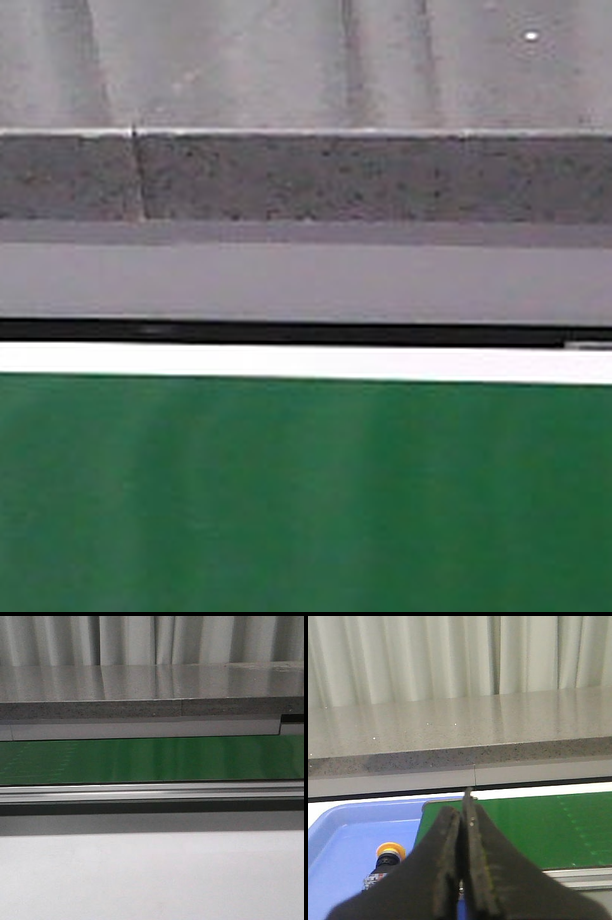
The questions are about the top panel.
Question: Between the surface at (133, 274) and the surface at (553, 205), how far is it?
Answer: Approximately 18.4 cm.

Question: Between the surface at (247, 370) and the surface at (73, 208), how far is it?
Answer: Approximately 9.5 cm.

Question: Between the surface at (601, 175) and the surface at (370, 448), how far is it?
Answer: Approximately 20.9 cm.

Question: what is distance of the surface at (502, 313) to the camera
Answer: Approximately 60.6 cm.

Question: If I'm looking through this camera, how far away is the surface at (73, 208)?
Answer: Approximately 61.1 cm.

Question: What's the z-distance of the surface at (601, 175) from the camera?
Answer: Approximately 56.0 cm.

